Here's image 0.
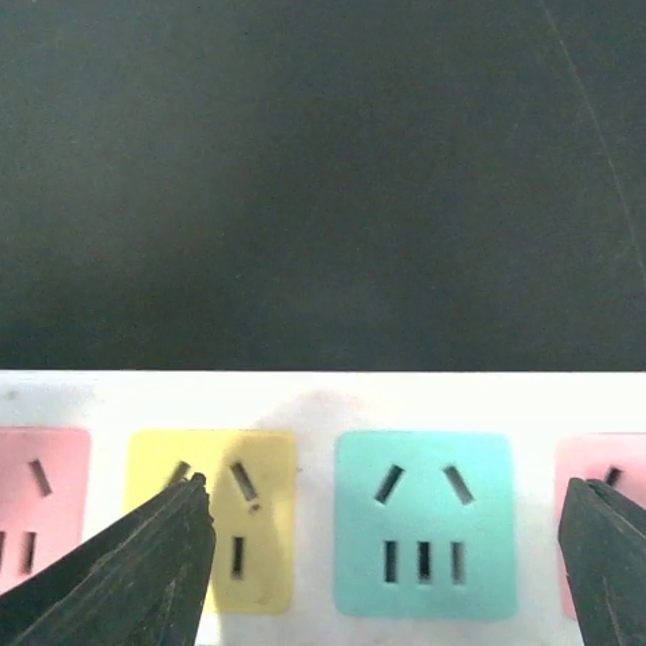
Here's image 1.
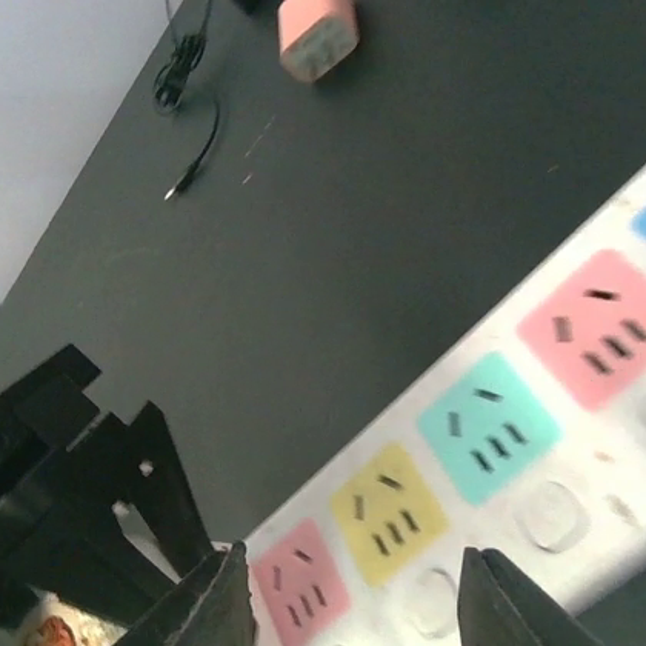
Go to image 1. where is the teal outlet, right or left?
right
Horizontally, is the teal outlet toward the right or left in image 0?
right
